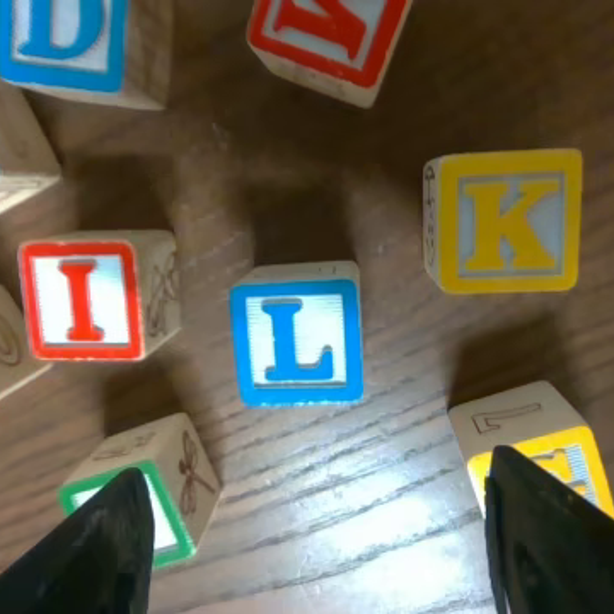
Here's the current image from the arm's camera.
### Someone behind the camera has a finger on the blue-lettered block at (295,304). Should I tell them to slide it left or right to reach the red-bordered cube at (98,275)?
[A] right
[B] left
B

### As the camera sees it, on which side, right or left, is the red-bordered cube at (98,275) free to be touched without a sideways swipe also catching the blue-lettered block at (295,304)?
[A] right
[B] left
B

